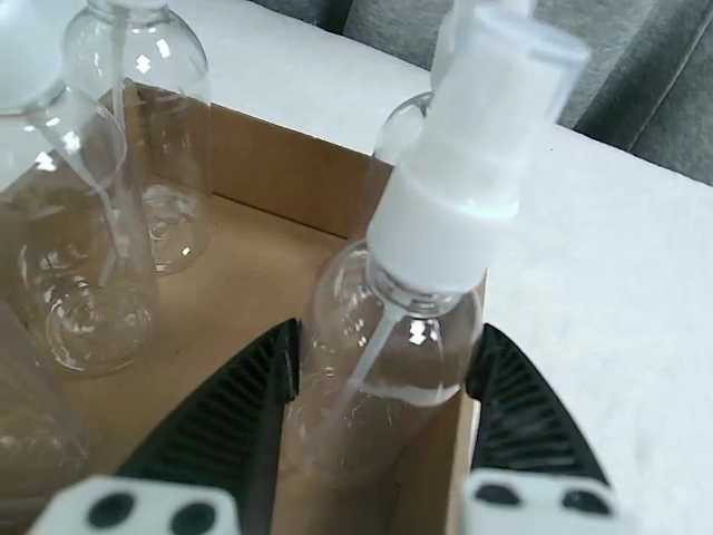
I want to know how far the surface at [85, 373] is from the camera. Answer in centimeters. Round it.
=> approx. 19 centimeters
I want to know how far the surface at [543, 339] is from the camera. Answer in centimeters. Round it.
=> approx. 24 centimeters
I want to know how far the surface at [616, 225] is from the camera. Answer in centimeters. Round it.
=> approx. 30 centimeters
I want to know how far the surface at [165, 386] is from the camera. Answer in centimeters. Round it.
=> approx. 20 centimeters
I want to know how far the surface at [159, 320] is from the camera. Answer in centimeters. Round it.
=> approx. 21 centimeters
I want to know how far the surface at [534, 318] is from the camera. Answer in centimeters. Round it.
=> approx. 25 centimeters
